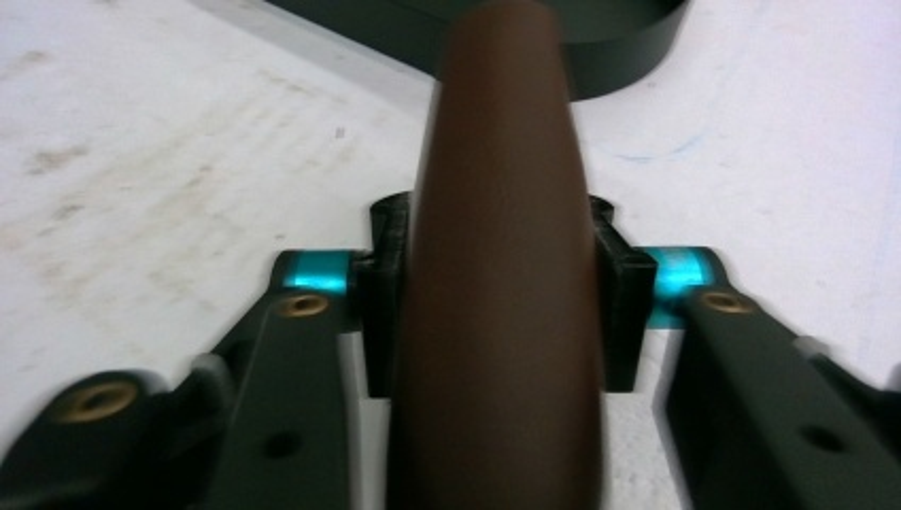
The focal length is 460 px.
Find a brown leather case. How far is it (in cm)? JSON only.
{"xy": [496, 415], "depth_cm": 6.9}
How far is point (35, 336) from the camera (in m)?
0.144
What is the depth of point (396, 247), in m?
0.094
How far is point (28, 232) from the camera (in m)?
0.165
